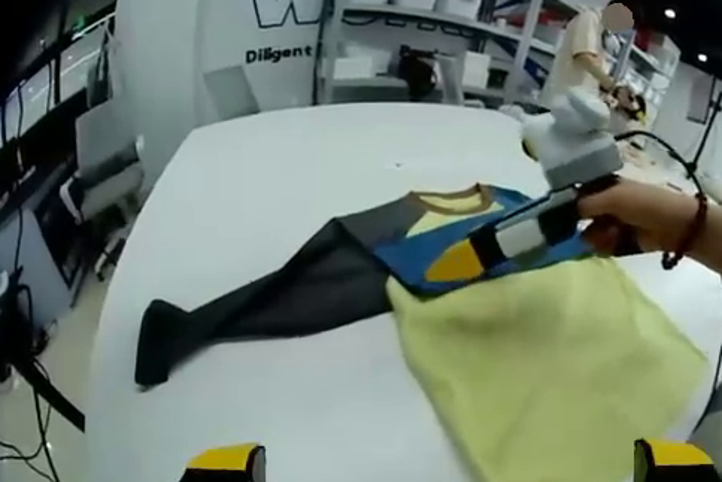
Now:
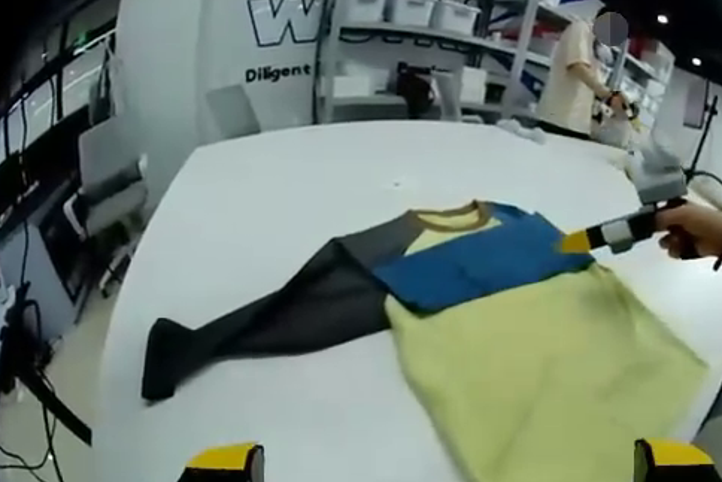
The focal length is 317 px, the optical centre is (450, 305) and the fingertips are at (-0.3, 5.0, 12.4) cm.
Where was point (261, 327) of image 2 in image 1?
[262, 307]
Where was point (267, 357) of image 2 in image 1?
[266, 339]
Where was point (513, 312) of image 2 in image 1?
[516, 298]
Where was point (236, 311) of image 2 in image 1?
[234, 291]
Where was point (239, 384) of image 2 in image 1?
[236, 368]
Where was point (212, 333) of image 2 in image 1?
[208, 315]
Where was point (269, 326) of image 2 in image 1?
[269, 306]
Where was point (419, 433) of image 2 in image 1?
[421, 419]
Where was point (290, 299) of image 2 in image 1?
[290, 279]
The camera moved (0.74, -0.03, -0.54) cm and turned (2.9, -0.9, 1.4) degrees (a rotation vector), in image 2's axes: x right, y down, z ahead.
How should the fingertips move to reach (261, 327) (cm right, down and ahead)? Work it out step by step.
Match in image 1: (262, 307)
Lens distortion: too large to triangulate
Estimated depth ≈ 25.4 cm
Right of the camera ≈ -17.3 cm
Down from the camera ≈ 2.0 cm
From the fingertips = (right, down, depth) - fingertips = (-17.3, 2.0, 25.4) - (-0.3, 5.0, 12.4) = (-17.0, -3.0, 13.0) cm
Would closing now pinch that exact spot? no
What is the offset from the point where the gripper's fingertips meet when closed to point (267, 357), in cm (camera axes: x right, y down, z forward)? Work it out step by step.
Match in image 1: (266, 339)
Lens distortion: too large to triangulate
Estimated depth ≈ 24.6 cm
Right of the camera ≈ -16.2 cm
Down from the camera ≈ 4.6 cm
From the fingertips = (right, down, depth) - fingertips = (-16.2, 4.6, 24.6) - (-0.3, 5.0, 12.4) = (-15.9, -0.4, 12.2) cm
Would closing now pinch that exact spot? no
